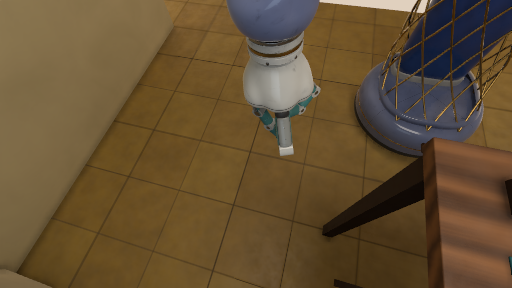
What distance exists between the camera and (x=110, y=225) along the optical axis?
1.143 m

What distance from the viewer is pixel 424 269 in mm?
984

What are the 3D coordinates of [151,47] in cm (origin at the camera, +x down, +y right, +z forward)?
(-67.3, -72.8, 161.8)

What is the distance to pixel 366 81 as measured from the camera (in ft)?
4.083

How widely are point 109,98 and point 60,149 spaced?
1.253ft

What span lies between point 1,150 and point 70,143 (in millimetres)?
280

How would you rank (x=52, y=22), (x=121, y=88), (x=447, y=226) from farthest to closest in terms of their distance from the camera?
(x=121, y=88)
(x=52, y=22)
(x=447, y=226)

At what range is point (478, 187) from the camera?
0.304 m

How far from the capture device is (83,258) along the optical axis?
3.548ft

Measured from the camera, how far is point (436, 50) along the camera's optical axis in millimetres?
1020

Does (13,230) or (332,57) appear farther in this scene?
(332,57)

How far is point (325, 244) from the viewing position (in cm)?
105.0

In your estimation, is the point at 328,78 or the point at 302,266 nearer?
the point at 302,266

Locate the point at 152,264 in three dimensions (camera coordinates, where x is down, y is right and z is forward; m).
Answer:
(0.547, -0.470, 1.053)

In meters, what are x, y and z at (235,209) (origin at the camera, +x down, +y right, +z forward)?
(0.323, -0.101, 1.144)

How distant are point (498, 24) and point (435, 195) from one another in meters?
1.021

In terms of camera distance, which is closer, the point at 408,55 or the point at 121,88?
the point at 408,55

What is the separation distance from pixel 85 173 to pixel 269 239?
106.1 cm

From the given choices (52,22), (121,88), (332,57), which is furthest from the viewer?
(332,57)

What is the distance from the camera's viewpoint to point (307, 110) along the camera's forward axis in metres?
1.385

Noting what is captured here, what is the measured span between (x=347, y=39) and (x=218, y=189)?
135.8cm

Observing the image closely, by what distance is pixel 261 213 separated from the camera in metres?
1.128

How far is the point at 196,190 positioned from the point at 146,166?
12.88 inches
